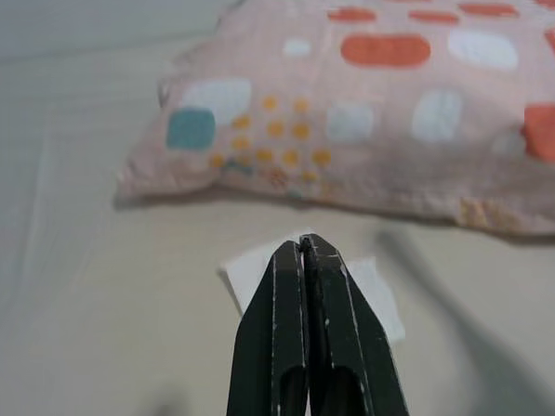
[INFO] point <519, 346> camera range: 28.8 centimeters.
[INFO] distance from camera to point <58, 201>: 43.0 centimeters.
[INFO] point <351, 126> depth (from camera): 32.1 centimeters.
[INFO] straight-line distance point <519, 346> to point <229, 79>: 32.2 centimeters.
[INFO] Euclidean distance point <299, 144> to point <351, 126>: 4.6 centimeters.
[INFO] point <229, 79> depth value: 34.6 centimeters.
